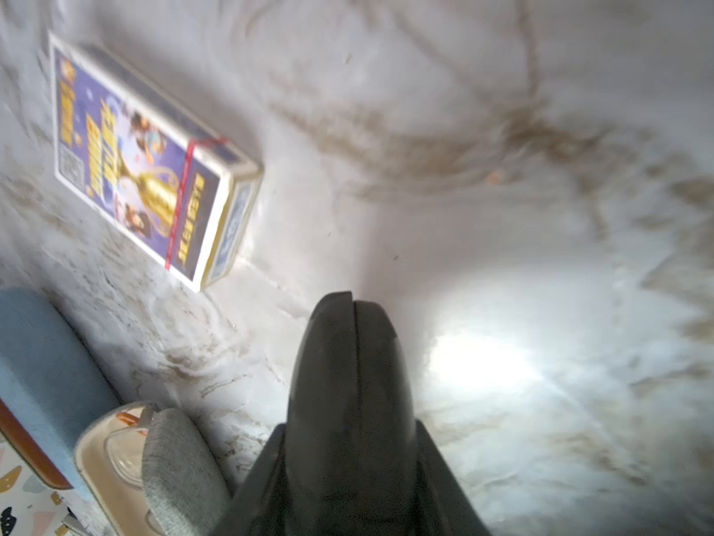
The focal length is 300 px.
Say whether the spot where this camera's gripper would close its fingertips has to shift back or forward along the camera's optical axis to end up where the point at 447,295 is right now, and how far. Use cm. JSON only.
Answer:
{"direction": "forward", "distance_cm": 1.9}

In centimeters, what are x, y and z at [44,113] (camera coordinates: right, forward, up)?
(-16.2, 15.1, 7.4)

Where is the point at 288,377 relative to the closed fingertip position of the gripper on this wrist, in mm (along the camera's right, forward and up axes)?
(-35, 68, -5)

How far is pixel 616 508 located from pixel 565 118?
144mm

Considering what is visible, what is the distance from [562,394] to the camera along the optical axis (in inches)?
4.50

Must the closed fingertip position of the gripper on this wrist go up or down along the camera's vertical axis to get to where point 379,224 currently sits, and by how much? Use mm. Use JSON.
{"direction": "up", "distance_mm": 65}

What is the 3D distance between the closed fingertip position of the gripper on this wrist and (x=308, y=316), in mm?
59

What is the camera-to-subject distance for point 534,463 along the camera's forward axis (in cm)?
13.1

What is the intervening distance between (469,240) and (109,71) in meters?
0.14

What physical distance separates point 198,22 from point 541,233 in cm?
13.5

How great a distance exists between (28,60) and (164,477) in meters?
0.21

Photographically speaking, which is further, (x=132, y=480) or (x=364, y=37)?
(x=132, y=480)

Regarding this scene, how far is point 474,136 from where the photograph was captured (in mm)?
92

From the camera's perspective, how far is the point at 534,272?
101 mm

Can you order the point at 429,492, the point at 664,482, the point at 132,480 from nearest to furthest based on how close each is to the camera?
the point at 429,492 < the point at 664,482 < the point at 132,480

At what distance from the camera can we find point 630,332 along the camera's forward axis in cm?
9.8

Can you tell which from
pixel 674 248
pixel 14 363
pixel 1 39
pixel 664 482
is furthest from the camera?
pixel 14 363

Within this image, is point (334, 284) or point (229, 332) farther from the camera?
point (229, 332)

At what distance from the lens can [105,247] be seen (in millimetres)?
176

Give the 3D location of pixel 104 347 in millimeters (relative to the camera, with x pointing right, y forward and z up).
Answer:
(-193, 224, -56)

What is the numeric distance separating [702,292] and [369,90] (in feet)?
0.37

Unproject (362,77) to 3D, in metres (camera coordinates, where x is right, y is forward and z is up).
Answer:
(0.001, 0.096, 0.057)

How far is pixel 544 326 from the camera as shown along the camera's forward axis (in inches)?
4.21

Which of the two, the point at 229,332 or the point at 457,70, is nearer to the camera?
the point at 457,70

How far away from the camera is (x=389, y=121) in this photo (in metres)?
0.10

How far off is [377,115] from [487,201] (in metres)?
0.04

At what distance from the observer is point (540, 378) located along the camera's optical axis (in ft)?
0.38
